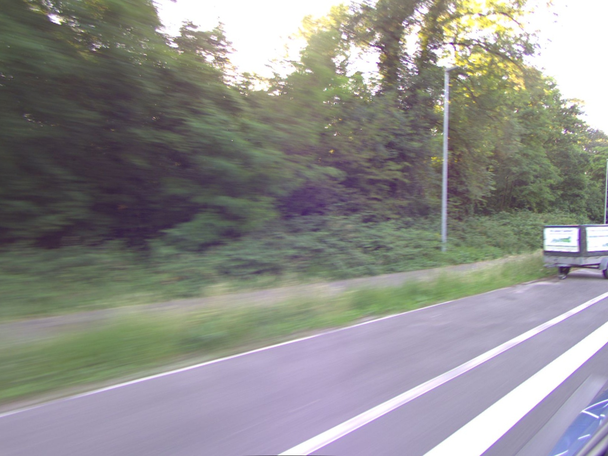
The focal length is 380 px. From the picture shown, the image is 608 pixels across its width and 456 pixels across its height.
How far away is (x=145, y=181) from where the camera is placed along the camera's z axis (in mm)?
15078

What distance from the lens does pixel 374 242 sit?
13978 millimetres

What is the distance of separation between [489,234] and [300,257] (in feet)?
49.2

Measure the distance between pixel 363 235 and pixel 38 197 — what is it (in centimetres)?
1083

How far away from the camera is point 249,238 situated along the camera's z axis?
35.5 feet

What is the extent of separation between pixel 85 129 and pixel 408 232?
41.1ft

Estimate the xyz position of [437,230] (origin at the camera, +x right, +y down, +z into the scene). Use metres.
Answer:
(6.60, 0.13, 18.91)

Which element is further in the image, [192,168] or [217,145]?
[192,168]

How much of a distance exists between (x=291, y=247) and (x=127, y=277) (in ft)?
15.5

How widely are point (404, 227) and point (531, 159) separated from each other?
21.1m

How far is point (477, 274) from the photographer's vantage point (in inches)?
436

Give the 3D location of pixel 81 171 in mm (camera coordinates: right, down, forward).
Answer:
(-6178, -1519, 10225)

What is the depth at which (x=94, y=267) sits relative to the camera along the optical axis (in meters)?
8.25

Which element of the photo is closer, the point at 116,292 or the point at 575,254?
the point at 116,292

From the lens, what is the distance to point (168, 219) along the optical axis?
38.1 feet

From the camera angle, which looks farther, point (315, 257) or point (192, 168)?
point (192, 168)

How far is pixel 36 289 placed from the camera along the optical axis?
7.22 metres

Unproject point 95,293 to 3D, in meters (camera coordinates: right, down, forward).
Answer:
(-4.17, 1.27, 7.41)

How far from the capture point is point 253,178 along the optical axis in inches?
446

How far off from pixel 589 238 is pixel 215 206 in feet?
37.3

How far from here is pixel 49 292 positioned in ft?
24.1

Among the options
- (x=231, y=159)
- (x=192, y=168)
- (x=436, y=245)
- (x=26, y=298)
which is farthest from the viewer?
(x=436, y=245)

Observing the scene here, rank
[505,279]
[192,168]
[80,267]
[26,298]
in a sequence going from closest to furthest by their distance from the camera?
[26,298] < [80,267] < [505,279] < [192,168]
